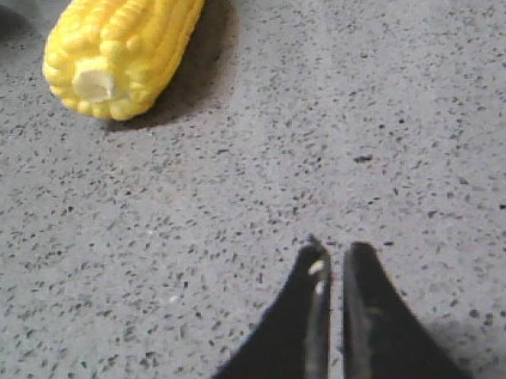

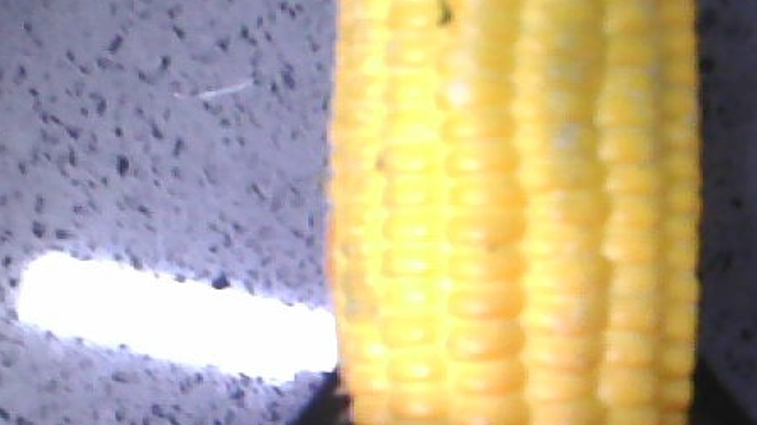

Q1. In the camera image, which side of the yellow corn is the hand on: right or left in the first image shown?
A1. right

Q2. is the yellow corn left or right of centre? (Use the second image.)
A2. right

